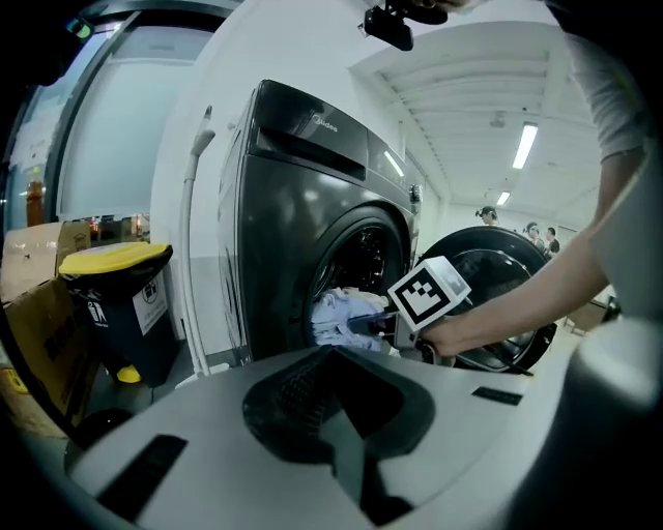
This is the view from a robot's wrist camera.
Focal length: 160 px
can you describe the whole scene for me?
it's a fisheye view of a bright white room with a dark front-loading laundry machine in the middle, its round door open and light-coloured clothes at the opening. a person's arm reaches in from the right holding a device with a marker cube, and a few people are visible in the background. on the left there's a black bin with a yellow lid, some brown boxes and a glass window or door.
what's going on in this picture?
someone is using a hand-held gripper with a black and white marker cube on it at the open door of a front-loading machine with laundry in it.
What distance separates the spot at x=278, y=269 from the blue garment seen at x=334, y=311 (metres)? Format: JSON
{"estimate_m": 0.14}
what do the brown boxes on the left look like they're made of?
they look like cardboard.
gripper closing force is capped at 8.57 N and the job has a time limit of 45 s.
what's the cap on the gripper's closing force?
it's capped at 8.57 N.
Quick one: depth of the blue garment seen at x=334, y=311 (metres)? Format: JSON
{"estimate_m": 0.29}
